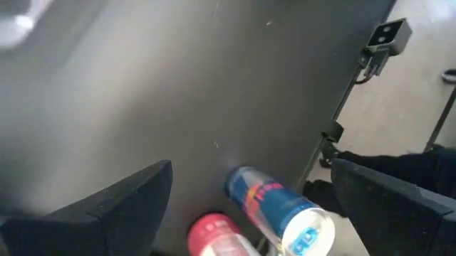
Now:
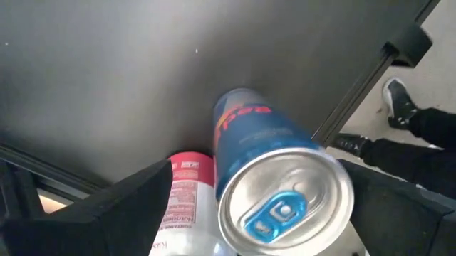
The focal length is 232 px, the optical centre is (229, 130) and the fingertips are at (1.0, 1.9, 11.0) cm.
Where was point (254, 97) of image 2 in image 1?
[262, 174]
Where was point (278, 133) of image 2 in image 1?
[298, 201]
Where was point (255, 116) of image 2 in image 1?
[278, 191]
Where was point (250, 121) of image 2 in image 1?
[278, 195]
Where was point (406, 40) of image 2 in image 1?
[331, 130]
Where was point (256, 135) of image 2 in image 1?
[288, 203]
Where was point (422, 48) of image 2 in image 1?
[339, 132]
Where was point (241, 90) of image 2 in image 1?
[248, 169]
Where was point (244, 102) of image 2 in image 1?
[262, 180]
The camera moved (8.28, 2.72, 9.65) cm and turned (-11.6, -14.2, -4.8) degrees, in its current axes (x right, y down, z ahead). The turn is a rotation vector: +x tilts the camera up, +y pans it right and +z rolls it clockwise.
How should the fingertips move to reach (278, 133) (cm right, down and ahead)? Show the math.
In image 1: (298, 201)
Lens distortion: small
Corrected for the turn = (298, 201) rotated by (11.6, 14.2, 4.8) degrees = (357, 165)
Shift in x = 357 − 278 = 79 px
Pixels from centre = 357 − 229 = 128 px
Depth = (focal length × move right − pixels from centre × move ahead) ÷ shift = (232 × 8.28 − 128 × 9.65) ÷ 79 = (1920.96 − 1235.2) ÷ 79 = 685.76 ÷ 79 = 8.7 cm
Right of the camera = (x − centre x) × depth ÷ focal length = (278 − 229) × 8.7 ÷ 232 = 1.8 cm
Down from the camera = (y − centre y) × depth ÷ focal length = (133 − 130) × 8.7 ÷ 232 = 0.1 cm
Offset = (right, down, depth) − fingertips = (1.8, 0.1, 8.7) − (1.0, 1.9, 11.0) = (0.8, -1.8, -2.3) cm
If I closed now, would that point be between the fingertips? no
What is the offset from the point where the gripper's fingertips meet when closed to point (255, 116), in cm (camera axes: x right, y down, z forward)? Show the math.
In image 1: (278, 191)
Lens distortion: small
Corrected for the turn = (278, 191) rotated by (11.6, 14.2, 4.8) degrees = (336, 152)
Shift in x = 336 − 255 = 81 px
Pixels from centre = 336 − 229 = 107 px
Depth = (focal length × move right − pixels from centre × move ahead) ÷ shift = (232 × 8.28 − 107 × 9.65) ÷ 81 = (1920.96 − 1032.55) ÷ 81 = 888.41 ÷ 81 = 11.0 cm
Right of the camera = (x − centre x) × depth ÷ focal length = (255 − 229) × 11.0 ÷ 232 = 1.2 cm
Down from the camera = (y − centre y) × depth ÷ focal length = (116 − 130) × 11.0 ÷ 232 = -0.7 cm
Offset = (right, down, depth) − fingertips = (1.2, -0.7, 11.0) − (1.0, 1.9, 11.0) = (0.2, -2.6, 0.0) cm
If I closed now, would that point be between the fingertips? no
